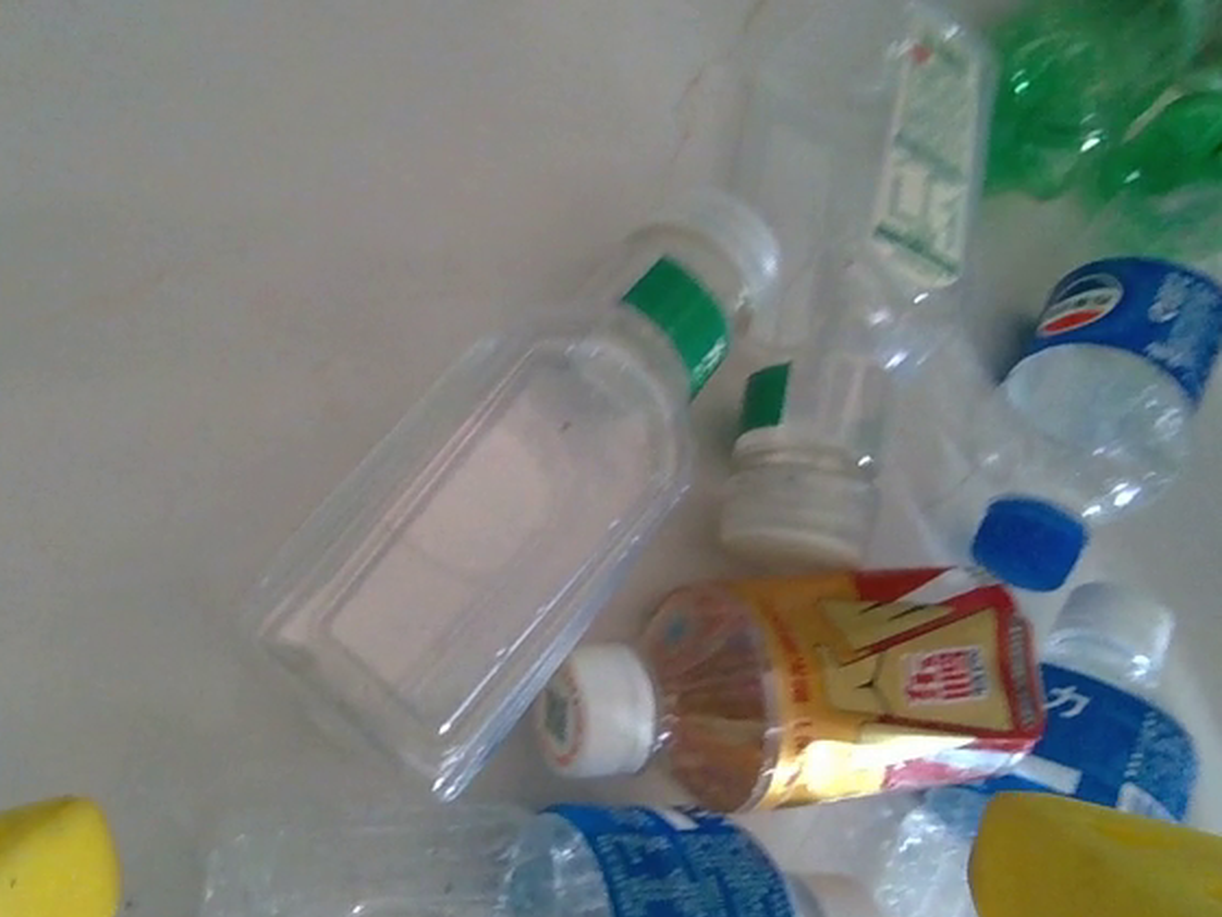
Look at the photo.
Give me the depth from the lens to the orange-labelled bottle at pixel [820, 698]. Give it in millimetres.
194
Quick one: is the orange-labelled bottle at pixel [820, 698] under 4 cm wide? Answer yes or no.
No
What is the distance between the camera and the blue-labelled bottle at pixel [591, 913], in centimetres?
17.3
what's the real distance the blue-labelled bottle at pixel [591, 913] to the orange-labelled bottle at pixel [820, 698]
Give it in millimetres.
70
